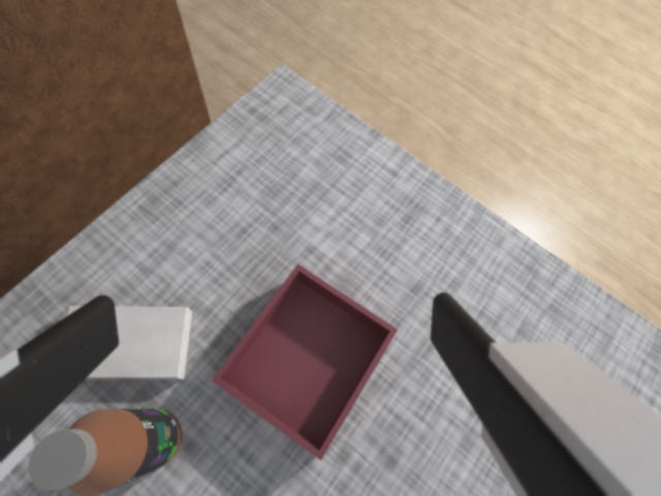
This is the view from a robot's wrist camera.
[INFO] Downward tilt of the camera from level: 68 degrees
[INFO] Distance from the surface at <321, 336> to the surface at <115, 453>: 21.4cm
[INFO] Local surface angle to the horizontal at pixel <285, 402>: 0 degrees
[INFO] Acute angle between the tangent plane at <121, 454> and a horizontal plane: 68 degrees
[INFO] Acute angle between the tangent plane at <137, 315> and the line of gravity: 90 degrees
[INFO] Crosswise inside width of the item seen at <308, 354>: 10.9cm
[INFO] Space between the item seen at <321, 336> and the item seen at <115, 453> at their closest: 4.8cm
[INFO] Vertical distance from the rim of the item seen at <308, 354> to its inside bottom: 3.4cm
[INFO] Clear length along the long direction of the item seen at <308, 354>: 12.5cm
